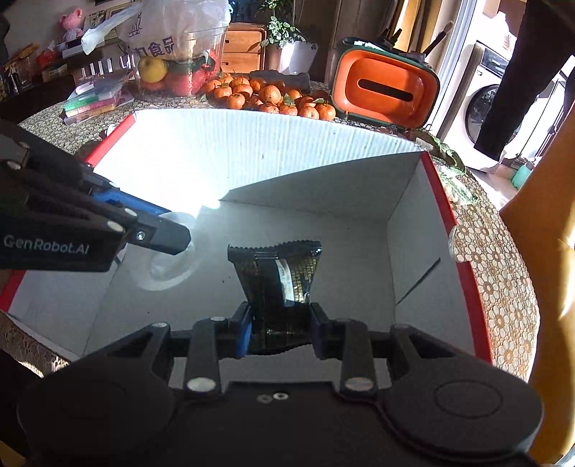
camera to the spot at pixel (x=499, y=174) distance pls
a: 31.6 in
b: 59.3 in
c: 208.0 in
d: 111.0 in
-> b: 59.3 in
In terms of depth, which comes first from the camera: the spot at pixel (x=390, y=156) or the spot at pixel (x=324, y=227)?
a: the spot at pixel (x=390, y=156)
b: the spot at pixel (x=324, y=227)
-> a: the spot at pixel (x=390, y=156)
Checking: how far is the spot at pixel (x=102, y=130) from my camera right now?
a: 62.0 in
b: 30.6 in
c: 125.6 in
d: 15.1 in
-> d: 15.1 in
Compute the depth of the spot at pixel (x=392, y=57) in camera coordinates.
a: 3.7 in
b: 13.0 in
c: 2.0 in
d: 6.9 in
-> b: 13.0 in
